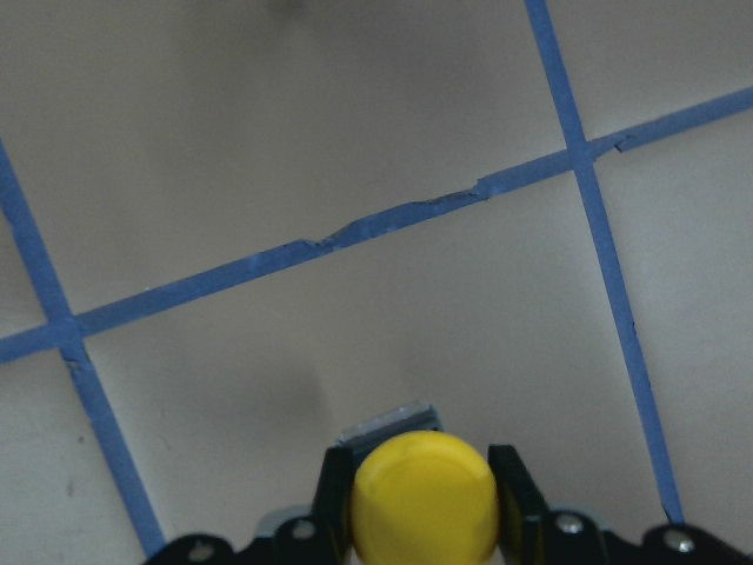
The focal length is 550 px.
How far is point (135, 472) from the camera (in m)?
0.24
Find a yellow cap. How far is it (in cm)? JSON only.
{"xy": [425, 509], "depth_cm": 13.5}
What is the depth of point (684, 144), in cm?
26.3
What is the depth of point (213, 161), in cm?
22.9
